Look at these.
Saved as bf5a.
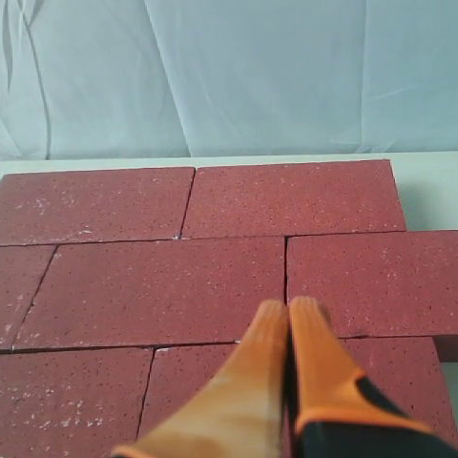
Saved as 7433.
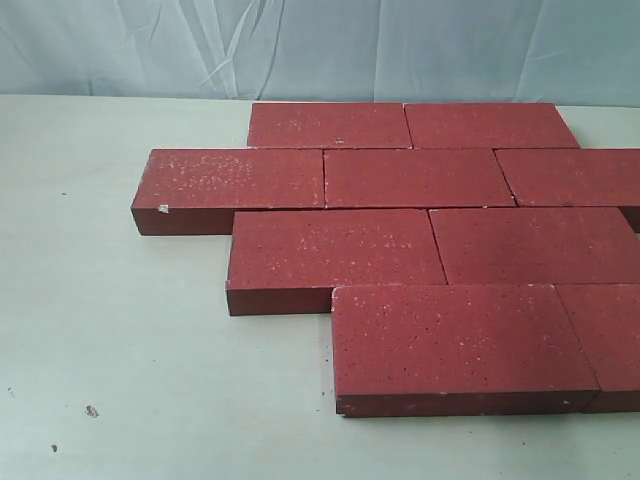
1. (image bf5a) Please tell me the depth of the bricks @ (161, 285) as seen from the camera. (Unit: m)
0.453
